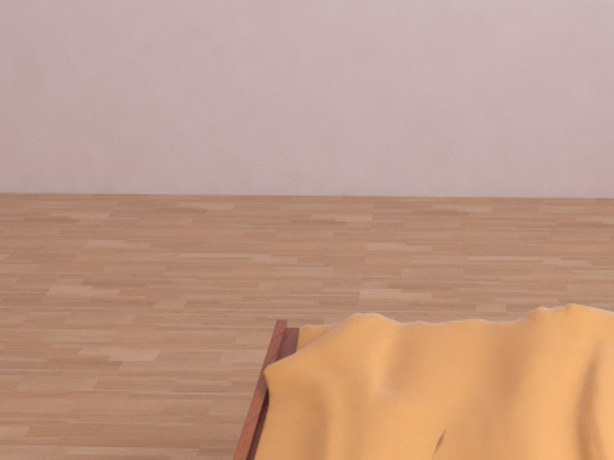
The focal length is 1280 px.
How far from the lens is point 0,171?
4.23 metres

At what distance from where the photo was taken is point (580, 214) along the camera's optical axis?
12.8 feet

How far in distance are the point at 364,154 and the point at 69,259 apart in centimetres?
101

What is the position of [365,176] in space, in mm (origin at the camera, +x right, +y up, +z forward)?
(191, 174, 4109)

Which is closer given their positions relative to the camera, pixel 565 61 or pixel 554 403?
pixel 554 403

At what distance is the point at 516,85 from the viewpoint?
3.96 m

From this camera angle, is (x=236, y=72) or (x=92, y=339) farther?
(x=236, y=72)

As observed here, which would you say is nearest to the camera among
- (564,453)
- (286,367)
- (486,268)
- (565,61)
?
(564,453)

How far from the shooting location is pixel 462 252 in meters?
3.60

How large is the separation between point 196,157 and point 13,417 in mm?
1581

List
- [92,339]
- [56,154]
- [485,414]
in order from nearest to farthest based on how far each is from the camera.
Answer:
[485,414] → [92,339] → [56,154]

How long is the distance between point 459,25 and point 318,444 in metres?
2.30

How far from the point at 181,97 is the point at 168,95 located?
1.6 inches

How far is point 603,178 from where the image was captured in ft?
13.2

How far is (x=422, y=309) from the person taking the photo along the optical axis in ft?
10.5

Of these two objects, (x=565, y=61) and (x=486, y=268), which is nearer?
(x=486, y=268)

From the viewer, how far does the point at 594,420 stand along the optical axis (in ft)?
6.15

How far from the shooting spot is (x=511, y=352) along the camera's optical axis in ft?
7.02

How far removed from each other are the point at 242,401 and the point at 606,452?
112 centimetres

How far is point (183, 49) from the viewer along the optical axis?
4036 millimetres

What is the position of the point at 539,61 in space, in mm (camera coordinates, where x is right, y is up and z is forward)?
(729, 529, 3933)

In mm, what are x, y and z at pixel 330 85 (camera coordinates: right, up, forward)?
(73, 457, 4024)

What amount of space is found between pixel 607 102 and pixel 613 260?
2.19 feet
